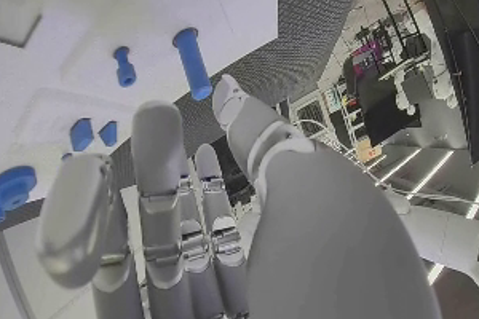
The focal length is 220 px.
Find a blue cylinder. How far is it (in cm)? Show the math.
Position in the image: (186, 40)
Endpoints: (183, 31), (201, 100)
Size in pixels = sqrt((201 - 183)^2 + (100 - 31)^2) = 71 px
True size ≈ 4.9 cm
Depth = focal length * true size / size in pixels = 220 * 4.9 / 71 = 15.2 cm
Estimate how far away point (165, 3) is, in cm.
10.9
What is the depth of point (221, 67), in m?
0.241
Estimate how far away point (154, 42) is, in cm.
13.5
